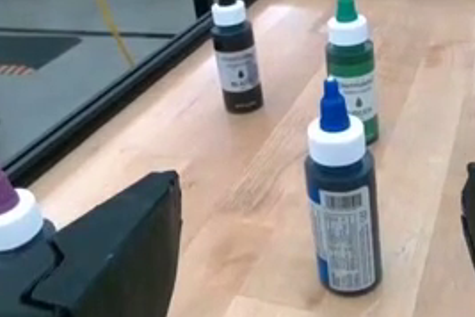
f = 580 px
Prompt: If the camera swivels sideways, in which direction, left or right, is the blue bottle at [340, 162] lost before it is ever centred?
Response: left

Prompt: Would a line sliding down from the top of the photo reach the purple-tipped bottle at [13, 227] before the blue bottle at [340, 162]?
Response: no

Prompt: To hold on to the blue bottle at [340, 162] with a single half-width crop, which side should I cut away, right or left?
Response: left

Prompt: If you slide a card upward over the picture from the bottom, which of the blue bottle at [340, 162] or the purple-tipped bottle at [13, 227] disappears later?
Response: the blue bottle

